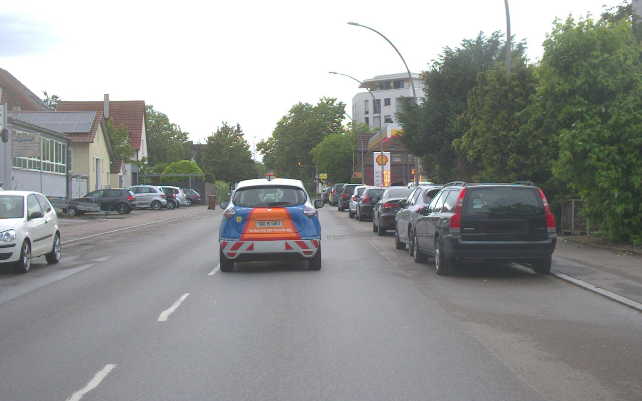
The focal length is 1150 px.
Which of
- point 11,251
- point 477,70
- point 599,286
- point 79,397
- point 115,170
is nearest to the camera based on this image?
point 79,397

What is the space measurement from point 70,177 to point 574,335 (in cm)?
5711

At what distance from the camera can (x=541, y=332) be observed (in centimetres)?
1118

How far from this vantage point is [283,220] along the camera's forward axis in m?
18.3

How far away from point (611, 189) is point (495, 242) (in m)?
8.72

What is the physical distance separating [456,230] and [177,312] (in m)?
5.76

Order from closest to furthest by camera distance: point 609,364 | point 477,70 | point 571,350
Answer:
point 609,364 < point 571,350 < point 477,70

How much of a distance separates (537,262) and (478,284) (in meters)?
2.29

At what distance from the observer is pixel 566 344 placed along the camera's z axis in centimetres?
1052

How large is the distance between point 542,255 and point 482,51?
1183 inches

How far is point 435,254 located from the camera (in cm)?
2070

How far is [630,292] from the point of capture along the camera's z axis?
586 inches

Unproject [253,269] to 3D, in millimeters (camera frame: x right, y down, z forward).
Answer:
(-1106, 1234, 19373)

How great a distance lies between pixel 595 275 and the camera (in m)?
17.2

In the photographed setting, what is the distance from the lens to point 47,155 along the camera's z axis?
197 ft

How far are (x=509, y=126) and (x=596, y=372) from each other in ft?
77.3

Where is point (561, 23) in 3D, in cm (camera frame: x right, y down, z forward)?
(501, -355, 2360)

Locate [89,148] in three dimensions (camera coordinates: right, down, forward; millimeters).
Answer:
(-14712, -3060, 73613)

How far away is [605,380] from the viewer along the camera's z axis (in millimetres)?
8624

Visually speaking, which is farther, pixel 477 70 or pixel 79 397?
pixel 477 70

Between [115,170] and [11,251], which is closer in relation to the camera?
[11,251]

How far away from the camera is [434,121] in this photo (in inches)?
1765

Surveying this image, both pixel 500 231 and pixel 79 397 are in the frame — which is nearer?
pixel 79 397
